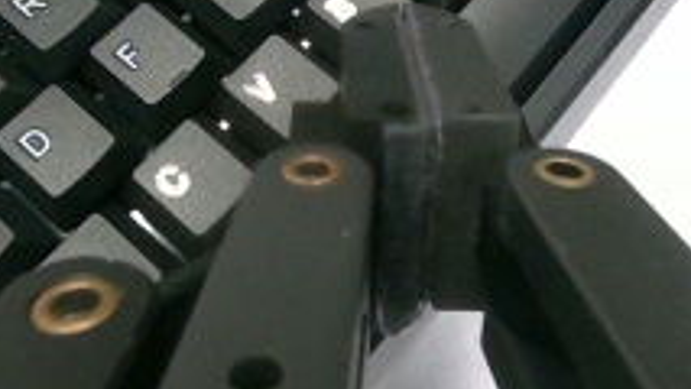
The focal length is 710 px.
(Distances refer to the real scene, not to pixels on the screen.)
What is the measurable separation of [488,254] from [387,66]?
1.03 inches

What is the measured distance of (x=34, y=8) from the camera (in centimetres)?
10.8

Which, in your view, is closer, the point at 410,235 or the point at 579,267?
the point at 579,267

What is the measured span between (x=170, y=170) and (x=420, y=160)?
40 mm

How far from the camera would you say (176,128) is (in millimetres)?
108

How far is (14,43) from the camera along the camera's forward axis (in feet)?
0.356

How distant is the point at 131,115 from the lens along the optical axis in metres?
0.107

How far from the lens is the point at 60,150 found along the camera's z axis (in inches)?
4.01

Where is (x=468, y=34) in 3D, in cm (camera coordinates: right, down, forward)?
(1.7, -2.2, 9.3)

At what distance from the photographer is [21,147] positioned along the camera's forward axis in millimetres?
102

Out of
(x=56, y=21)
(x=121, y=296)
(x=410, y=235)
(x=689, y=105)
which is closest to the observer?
(x=121, y=296)

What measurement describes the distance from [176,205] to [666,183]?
84mm

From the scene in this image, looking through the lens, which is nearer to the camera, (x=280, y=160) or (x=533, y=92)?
(x=280, y=160)

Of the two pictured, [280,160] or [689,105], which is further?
[689,105]

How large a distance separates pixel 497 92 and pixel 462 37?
0.045 ft

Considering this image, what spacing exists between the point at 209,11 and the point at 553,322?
0.073 meters

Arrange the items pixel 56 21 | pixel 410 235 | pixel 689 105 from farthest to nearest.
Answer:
pixel 689 105, pixel 56 21, pixel 410 235

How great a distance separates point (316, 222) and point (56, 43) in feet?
0.206

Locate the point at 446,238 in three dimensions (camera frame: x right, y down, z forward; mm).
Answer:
(12, 5, 85)

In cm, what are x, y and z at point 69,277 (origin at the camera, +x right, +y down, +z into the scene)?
(-2.4, 0.7, 6.4)

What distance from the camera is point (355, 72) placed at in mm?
87

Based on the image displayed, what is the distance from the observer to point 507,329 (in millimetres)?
79

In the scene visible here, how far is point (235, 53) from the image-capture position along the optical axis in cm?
11.0
